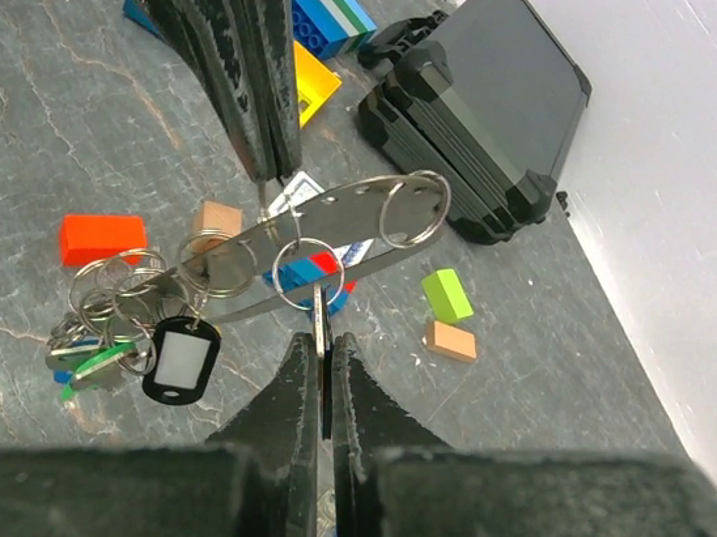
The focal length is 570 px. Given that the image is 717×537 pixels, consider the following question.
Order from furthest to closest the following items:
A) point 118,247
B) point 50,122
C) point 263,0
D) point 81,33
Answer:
point 81,33
point 50,122
point 118,247
point 263,0

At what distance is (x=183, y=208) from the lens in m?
0.439

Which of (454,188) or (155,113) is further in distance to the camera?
(454,188)

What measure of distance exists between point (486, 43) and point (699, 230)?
34.6 centimetres

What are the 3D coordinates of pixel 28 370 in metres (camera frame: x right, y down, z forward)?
(-0.197, 0.061, 0.325)

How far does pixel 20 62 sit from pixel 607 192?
69.4cm

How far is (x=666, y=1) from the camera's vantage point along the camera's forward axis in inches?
27.76

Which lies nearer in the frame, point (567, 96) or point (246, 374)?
point (246, 374)

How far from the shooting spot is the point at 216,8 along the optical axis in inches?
3.89

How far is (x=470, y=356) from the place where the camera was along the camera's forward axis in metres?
0.530

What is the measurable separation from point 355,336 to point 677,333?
472mm

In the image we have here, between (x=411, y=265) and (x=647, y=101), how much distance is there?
1.357 feet

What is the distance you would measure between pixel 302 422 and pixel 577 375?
61.3 cm

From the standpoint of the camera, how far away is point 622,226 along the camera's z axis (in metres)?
0.766

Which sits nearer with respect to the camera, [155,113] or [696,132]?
[155,113]

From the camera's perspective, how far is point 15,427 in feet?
1.011

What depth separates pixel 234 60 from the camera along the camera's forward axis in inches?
4.19

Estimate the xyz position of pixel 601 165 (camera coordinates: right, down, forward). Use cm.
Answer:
(32.7, -13.9, 78.0)

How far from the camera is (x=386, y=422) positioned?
87 mm

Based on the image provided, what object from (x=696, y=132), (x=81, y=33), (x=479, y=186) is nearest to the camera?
(x=81, y=33)

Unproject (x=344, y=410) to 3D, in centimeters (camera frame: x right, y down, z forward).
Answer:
(-0.2, 2.4, 9.3)

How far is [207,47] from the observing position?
0.104 m

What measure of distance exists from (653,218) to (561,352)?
0.779 ft
